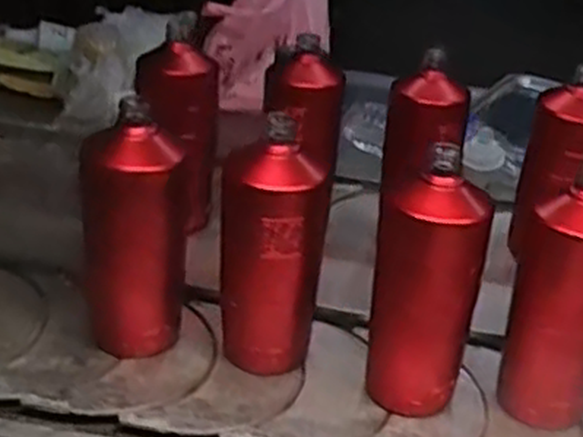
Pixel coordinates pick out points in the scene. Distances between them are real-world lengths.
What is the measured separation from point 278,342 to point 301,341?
35mm

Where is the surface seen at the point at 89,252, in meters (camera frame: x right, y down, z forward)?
(-0.167, 0.028, 0.706)

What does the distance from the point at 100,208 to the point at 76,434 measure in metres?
0.18

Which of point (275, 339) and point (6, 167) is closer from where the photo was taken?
point (275, 339)

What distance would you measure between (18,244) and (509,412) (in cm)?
71.0

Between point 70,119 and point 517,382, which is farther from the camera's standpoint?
point 70,119

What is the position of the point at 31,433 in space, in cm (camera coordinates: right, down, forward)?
(-18.4, 15.2, 60.6)

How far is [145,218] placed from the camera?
2.202 ft

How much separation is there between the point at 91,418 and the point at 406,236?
271 mm

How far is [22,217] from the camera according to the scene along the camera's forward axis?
1.12 metres

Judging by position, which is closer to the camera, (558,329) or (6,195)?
(558,329)

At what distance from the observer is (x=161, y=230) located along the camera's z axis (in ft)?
2.22

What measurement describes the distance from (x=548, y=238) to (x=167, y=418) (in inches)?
12.42

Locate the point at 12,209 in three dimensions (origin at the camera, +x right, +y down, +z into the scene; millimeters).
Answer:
(-360, -12, 1103)

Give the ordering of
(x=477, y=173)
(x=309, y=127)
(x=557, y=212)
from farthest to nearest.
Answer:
(x=477, y=173) > (x=309, y=127) > (x=557, y=212)

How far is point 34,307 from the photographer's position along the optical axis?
80.6 cm

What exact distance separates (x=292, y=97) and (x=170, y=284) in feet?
0.85

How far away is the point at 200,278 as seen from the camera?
83.9 cm

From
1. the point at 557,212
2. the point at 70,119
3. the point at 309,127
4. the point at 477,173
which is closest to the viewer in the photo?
the point at 557,212

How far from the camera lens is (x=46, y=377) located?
2.287ft

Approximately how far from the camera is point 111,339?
2.262 feet

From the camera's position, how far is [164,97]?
0.85 meters

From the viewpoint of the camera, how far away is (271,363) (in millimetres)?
681
